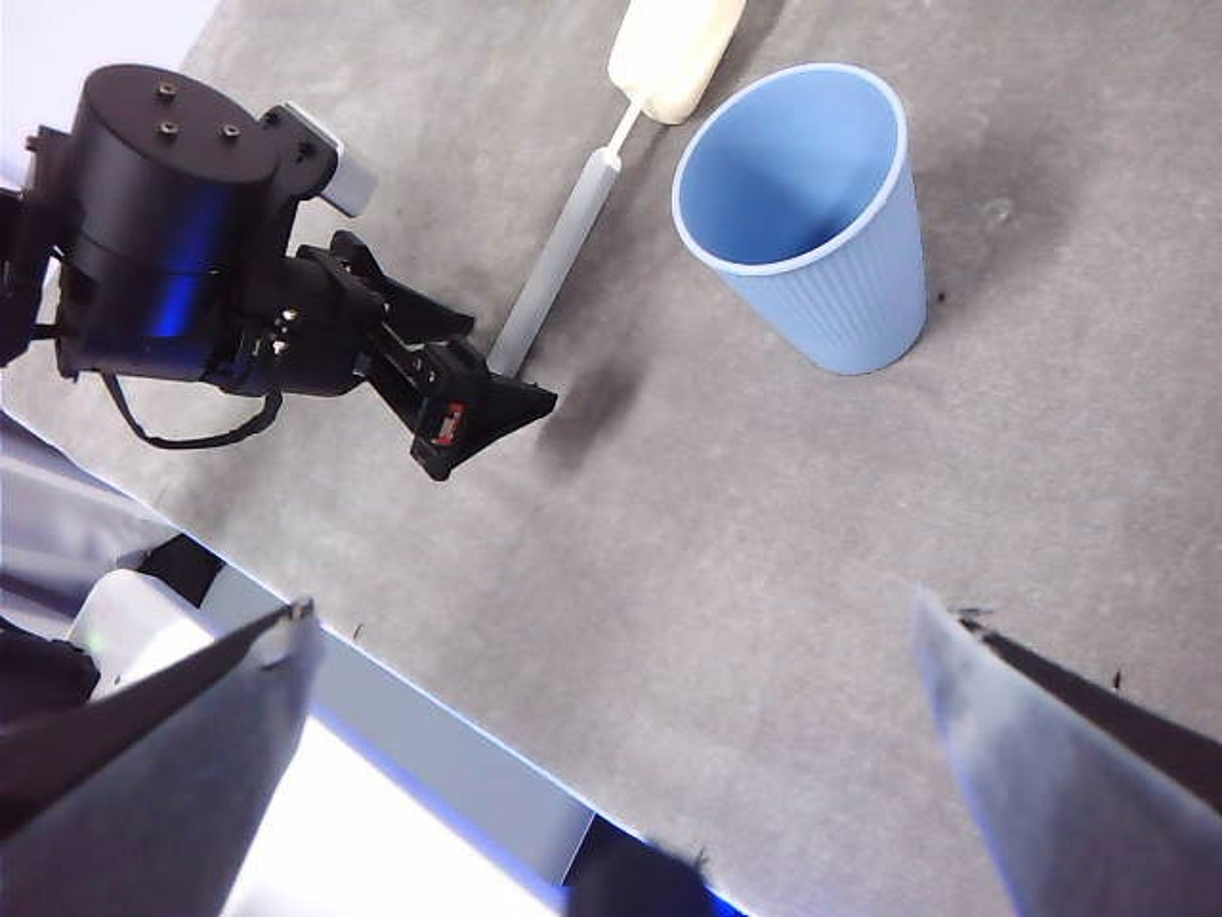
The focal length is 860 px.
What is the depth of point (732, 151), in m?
0.325
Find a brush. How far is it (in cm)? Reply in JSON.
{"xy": [564, 247], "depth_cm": 47.1}
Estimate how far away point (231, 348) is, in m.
0.342
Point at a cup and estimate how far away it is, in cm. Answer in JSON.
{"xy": [802, 213], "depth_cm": 36.4}
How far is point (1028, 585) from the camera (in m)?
0.308
